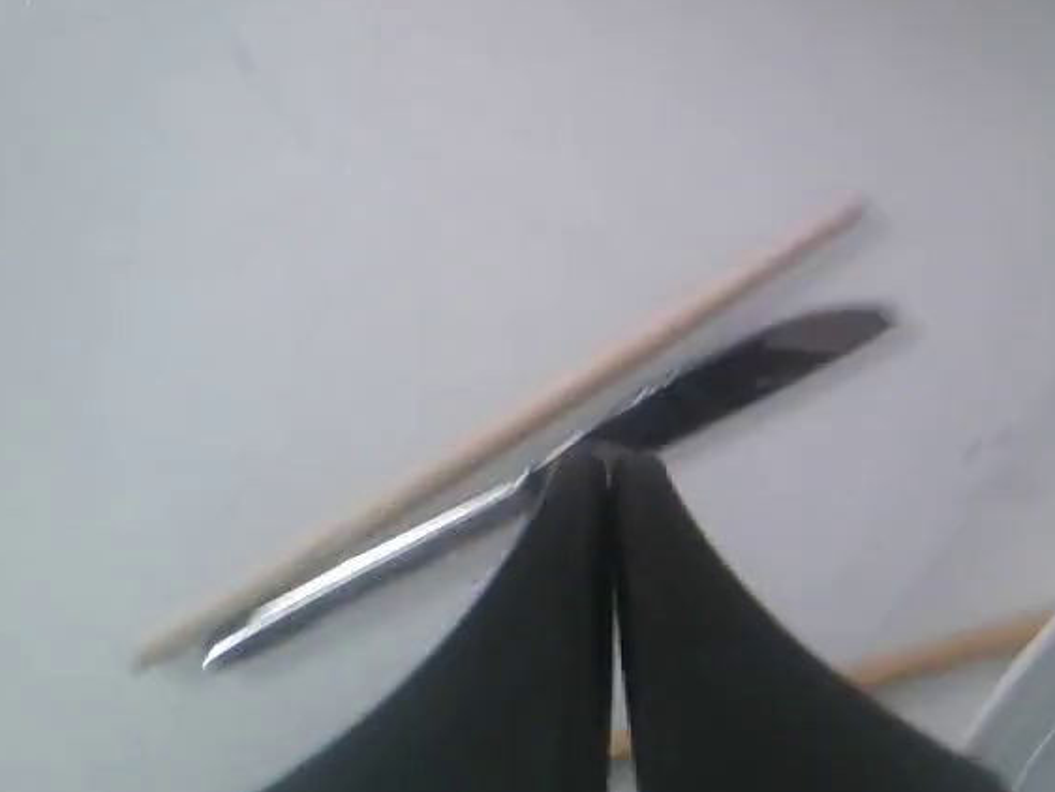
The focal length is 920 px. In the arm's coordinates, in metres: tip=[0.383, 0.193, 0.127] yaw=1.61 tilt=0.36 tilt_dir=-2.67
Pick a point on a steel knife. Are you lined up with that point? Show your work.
Steel knife: pixel (733, 385)
Where the gripper would land: (662, 441)
Gap right in the picture: about 0.019 m
Gap up in the picture: about 0.015 m
Picture right, in the arm's axes = (cos(yaw), sin(yaw)) = (cos(1.61), sin(1.61)) = (-0.039, 0.999)
Picture up, in the arm's axes = (-sin(yaw), cos(yaw)) = (-0.999, -0.039)
Move = gap right * picture right + gap up * picture up = 0.019 * (-0.039, 0.999) + 0.015 * (-0.999, -0.039) = (-0.016, 0.018) m
New position = tip + move = (0.383, 0.193) + (-0.016, 0.018) = (0.367, 0.211) m
Length of the move = sqrt((-0.016)^2 + 0.018^2) = 0.024 m
Lined up (within 0.02 m)? 0.024 >= 0.02, so no
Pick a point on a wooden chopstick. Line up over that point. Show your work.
Wooden chopstick: pixel (517, 421)
Where the gripper would land: (662, 441)
Gap right in the picture: about -0.040 m
Gap up in the picture: about 0.005 m
Picture right, in the arm's axes = (cos(yaw), sin(yaw)) = (cos(1.61), sin(1.61)) = (-0.039, 0.999)
Picture up, in the arm's axes = (-sin(yaw), cos(yaw)) = (-0.999, -0.039)
Move = gap right * picture right + gap up * picture up = -0.040 * (-0.039, 0.999) + 0.005 * (-0.999, -0.039) = (-0.003, -0.040) m
New position = tip + move = (0.383, 0.193) + (-0.003, -0.040) = (0.380, 0.153) m
Length of the move = sqrt((-0.003)^2 + (-0.040)^2) = 0.040 m
Already lined up (within 0.02 m)? 0.040 >= 0.02, so no
